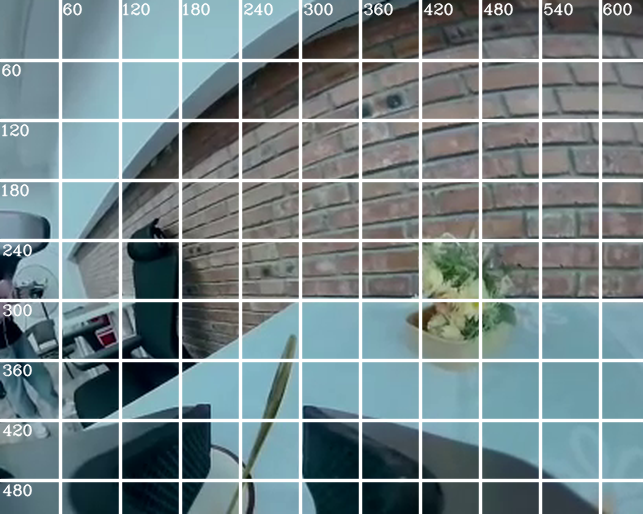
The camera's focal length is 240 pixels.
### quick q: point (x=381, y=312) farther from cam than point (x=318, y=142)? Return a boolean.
False

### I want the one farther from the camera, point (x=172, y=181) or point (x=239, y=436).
point (x=172, y=181)

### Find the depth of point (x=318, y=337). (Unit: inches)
17.4

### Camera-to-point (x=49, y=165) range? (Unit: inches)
79.9

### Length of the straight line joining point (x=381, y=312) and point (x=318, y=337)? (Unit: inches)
6.2

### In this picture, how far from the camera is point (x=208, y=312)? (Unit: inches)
37.2

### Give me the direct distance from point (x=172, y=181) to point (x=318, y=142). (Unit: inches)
27.6

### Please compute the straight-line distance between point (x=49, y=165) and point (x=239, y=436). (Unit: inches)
181.4

